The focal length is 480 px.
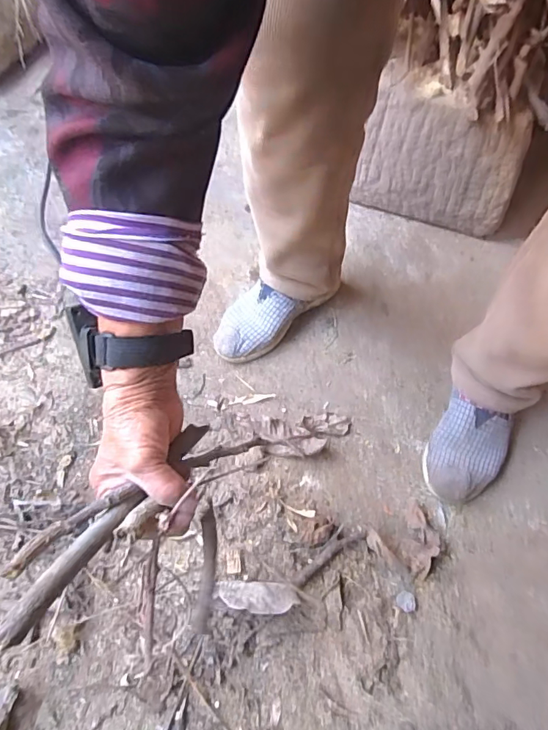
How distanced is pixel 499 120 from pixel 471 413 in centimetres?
44.7

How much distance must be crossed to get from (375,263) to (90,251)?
1.924ft

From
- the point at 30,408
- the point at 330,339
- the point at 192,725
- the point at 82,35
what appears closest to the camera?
the point at 82,35

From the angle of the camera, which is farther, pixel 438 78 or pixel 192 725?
pixel 438 78

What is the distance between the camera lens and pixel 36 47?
104.1 cm

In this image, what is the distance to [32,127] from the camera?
100.0cm

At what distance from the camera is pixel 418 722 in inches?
17.27

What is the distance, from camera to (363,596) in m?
0.52

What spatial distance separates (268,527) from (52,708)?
275 millimetres

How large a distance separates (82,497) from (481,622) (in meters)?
0.47

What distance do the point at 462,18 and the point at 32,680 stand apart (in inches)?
40.23

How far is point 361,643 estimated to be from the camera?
18.93 inches

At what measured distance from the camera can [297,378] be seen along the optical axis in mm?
695

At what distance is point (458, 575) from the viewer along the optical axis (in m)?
0.54

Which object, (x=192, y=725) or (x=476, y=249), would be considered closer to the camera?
(x=192, y=725)

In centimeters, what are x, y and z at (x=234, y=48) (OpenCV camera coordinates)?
(-2.1, -17.0, 27.3)

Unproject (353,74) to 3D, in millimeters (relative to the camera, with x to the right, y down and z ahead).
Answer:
(73, -267, 462)

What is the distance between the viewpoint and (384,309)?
2.547 feet

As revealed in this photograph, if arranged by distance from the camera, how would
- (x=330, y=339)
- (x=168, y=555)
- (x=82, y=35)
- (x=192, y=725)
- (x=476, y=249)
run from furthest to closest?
(x=476, y=249)
(x=330, y=339)
(x=168, y=555)
(x=192, y=725)
(x=82, y=35)

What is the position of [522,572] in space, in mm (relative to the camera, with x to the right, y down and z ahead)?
(287, 239, 539)

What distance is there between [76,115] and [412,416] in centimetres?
52.2

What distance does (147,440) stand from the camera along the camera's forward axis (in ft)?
1.15

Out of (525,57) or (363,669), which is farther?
(525,57)
